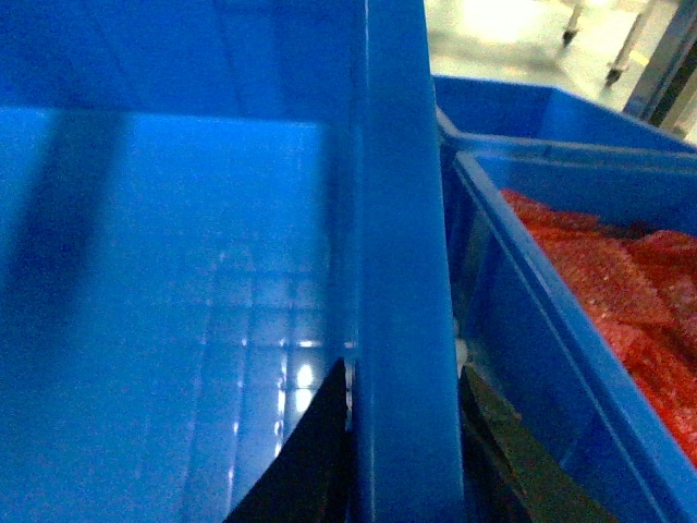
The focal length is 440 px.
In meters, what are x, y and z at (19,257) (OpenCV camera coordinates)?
(-0.185, -0.007, 0.241)

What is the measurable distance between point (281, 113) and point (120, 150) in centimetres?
10.2

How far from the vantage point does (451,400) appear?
73 mm

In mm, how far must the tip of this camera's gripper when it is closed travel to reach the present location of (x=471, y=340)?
401

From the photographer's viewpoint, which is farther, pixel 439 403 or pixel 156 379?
pixel 156 379

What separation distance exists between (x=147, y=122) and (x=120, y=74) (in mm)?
30

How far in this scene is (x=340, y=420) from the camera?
74 millimetres

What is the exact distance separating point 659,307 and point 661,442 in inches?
10.23

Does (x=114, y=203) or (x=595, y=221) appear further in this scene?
(x=595, y=221)

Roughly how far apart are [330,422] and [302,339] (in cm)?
16.3

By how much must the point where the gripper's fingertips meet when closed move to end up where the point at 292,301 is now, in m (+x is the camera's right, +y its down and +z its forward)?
(-0.044, -0.006, 0.141)

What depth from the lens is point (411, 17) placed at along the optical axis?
11.9cm

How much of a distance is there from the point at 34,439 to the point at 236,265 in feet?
0.404

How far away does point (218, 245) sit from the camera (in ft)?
0.827

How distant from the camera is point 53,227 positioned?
251mm

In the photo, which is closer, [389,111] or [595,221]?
[389,111]

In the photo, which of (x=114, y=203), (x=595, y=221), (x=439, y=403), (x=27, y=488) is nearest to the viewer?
(x=439, y=403)

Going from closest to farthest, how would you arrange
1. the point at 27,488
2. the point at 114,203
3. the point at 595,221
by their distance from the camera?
the point at 27,488
the point at 114,203
the point at 595,221

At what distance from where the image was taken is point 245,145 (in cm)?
27.8

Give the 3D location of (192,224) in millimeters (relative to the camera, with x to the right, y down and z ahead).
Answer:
(-95, -27, 256)

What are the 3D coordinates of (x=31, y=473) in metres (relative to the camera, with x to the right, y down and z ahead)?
(-0.144, 0.090, 0.196)

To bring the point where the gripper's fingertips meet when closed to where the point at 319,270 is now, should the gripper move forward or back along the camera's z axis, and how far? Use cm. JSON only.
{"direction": "forward", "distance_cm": 15.2}

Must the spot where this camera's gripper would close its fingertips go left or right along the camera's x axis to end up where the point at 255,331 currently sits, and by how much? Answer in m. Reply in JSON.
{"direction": "left", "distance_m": 0.062}

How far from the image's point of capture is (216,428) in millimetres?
208

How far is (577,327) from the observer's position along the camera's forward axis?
26.0cm

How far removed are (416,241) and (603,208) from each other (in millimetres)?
571

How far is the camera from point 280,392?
0.221 m
